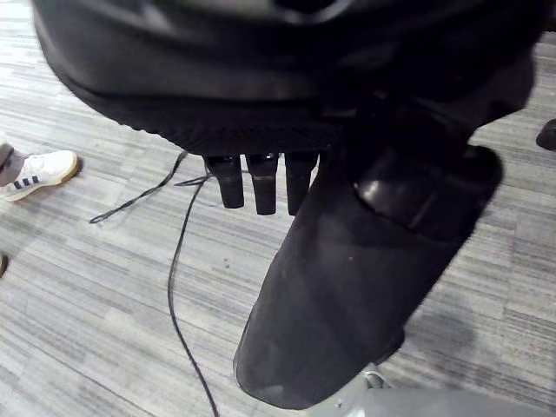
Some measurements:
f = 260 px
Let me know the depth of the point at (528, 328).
Looks like 0.483 m.

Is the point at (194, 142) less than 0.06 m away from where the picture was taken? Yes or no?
no

